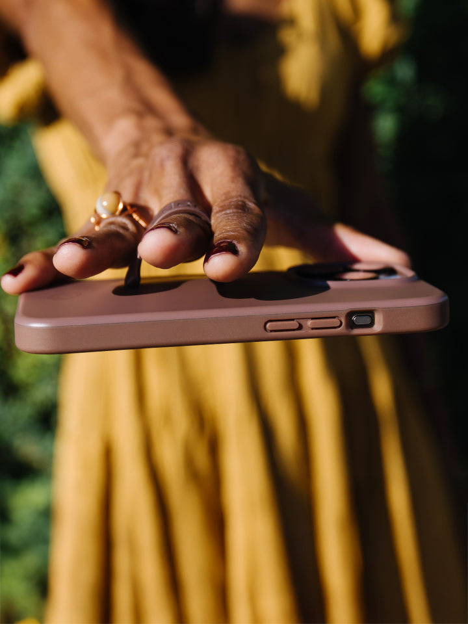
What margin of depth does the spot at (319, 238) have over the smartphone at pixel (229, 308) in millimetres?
65 mm.
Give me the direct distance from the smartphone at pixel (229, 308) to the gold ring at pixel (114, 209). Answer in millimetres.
55 mm.
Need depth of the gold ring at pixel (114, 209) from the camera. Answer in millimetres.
276 mm.
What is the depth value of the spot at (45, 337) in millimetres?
264 mm.
